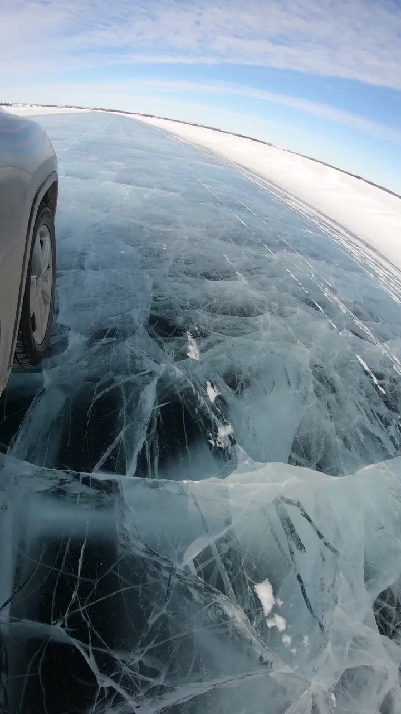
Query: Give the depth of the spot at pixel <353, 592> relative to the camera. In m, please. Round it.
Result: around 1.7 m
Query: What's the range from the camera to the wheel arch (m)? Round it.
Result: around 2.4 m
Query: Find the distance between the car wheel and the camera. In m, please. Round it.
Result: around 2.2 m
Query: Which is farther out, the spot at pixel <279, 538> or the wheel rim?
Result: the wheel rim
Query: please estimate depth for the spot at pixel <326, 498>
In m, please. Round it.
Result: around 2.0 m
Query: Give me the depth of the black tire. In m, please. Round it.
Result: around 2.0 m
